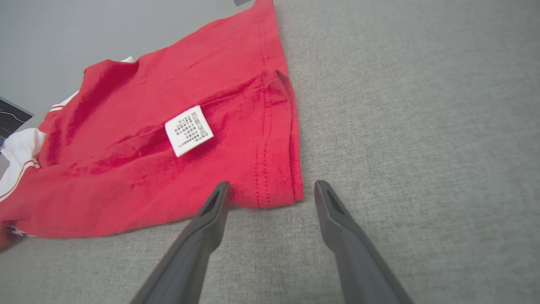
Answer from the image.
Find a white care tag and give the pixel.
column 189, row 130
